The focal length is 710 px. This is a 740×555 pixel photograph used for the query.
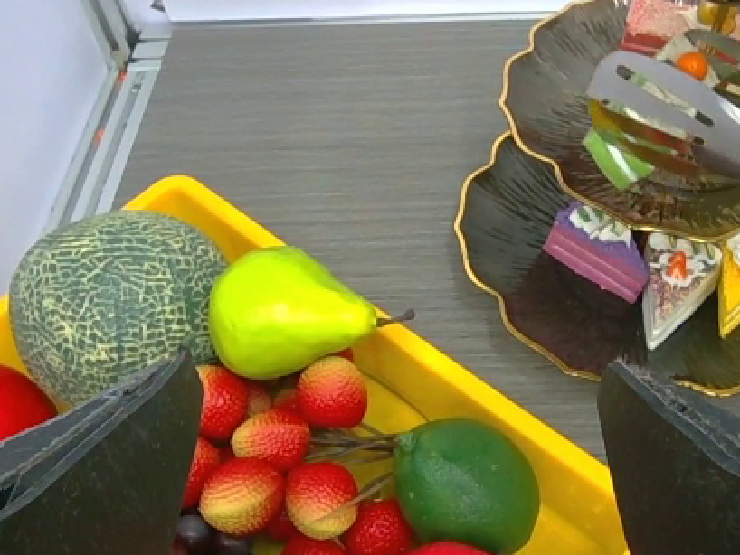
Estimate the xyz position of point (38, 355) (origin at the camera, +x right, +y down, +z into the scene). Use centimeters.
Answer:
(-16.6, 3.9, 36.8)

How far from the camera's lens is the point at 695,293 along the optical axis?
0.423 meters

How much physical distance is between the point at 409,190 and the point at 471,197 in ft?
0.213

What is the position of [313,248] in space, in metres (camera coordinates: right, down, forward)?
(-0.039, -0.020, 0.510)

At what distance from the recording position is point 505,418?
14.00 inches

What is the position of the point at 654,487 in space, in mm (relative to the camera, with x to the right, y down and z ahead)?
(48, 35, 115)

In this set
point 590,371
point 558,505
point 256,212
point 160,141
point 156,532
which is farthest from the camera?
point 160,141

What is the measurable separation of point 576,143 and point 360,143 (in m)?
0.238

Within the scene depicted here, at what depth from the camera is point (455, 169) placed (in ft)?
1.781

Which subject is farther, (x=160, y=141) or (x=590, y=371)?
(x=160, y=141)

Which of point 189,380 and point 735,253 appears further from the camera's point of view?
point 735,253

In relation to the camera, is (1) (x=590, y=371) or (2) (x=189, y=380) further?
(1) (x=590, y=371)

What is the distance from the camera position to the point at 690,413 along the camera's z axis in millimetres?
106

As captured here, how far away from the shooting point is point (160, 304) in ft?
1.207

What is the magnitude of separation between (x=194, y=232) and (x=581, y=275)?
0.247 m

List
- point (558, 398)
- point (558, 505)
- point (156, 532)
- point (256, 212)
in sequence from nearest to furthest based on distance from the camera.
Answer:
point (156, 532)
point (558, 505)
point (558, 398)
point (256, 212)

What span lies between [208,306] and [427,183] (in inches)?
8.77

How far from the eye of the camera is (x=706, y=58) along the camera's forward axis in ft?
0.873

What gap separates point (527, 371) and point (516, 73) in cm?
17.9

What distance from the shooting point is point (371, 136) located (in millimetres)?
571

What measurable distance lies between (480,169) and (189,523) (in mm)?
330

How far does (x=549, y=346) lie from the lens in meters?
0.408

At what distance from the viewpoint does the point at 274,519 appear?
0.348 m
